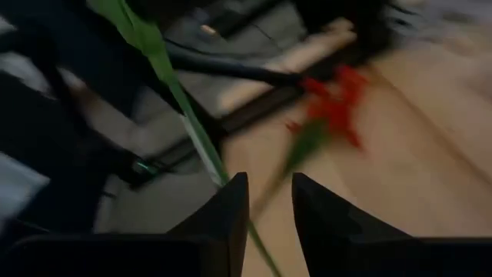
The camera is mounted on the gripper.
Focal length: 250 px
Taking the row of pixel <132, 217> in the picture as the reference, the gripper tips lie above it.
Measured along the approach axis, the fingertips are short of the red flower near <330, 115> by 28.4 cm.
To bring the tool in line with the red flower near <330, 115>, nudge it right.
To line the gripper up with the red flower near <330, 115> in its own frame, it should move 11.9 cm to the right and 4.6 cm down.
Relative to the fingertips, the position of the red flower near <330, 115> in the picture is higher.
